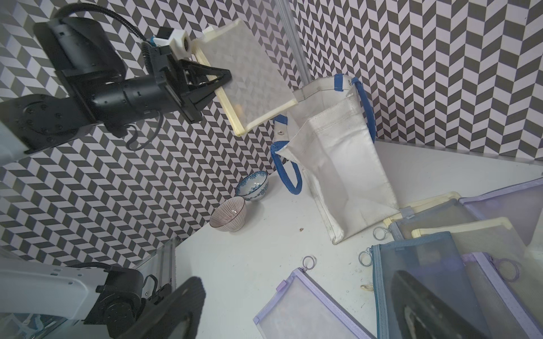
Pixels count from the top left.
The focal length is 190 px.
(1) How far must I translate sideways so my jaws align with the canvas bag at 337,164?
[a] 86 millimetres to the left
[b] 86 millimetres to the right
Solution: b
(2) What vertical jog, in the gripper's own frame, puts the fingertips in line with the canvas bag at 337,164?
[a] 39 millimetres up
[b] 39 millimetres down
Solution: b
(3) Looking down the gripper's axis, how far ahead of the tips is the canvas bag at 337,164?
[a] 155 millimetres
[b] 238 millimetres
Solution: b
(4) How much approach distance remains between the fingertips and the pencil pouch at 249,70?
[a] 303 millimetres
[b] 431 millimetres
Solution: a
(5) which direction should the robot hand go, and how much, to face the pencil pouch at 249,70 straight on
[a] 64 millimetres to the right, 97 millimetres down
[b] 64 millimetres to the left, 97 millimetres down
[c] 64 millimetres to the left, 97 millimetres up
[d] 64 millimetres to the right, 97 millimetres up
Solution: c
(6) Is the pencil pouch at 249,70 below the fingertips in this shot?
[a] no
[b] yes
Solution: a
